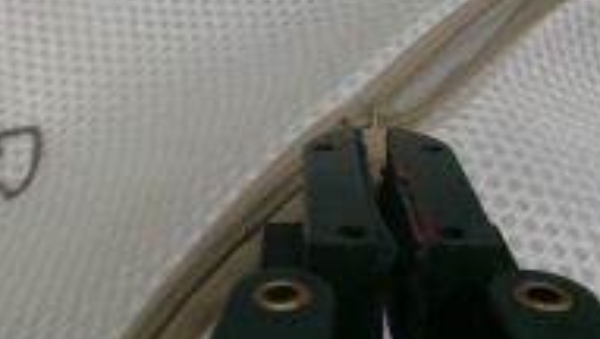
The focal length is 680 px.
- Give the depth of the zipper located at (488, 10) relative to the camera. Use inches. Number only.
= 6.7
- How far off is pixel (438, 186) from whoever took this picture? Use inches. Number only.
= 3.4
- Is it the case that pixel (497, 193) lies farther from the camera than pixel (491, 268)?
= Yes
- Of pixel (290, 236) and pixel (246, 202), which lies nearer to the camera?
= pixel (290, 236)
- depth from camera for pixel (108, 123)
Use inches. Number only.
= 7.5
